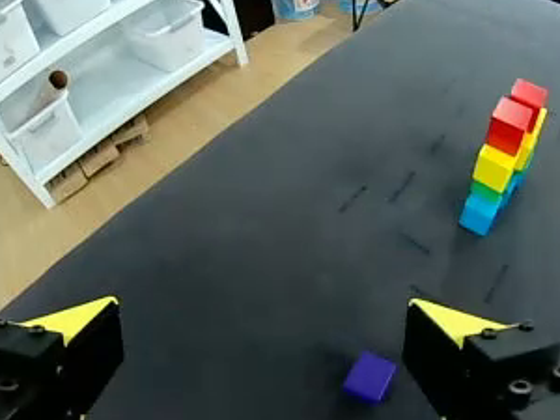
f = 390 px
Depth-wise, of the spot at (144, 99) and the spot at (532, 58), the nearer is the spot at (532, 58).
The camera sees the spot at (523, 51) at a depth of 487 mm.
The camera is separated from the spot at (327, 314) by 323 mm.
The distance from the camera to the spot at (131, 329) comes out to 336 mm.
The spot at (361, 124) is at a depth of 444 mm.
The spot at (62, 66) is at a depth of 1559 mm.
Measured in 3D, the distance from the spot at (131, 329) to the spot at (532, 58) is 632 mm.
